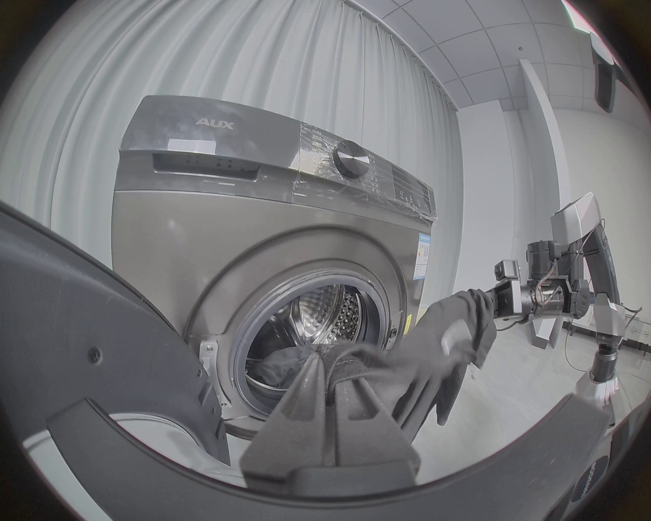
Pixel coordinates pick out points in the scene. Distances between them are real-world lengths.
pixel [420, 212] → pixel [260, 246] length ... 0.329 m.
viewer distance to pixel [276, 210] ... 0.203 m.
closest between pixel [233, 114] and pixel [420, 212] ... Pixel [233, 114].
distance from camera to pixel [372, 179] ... 0.267 m.
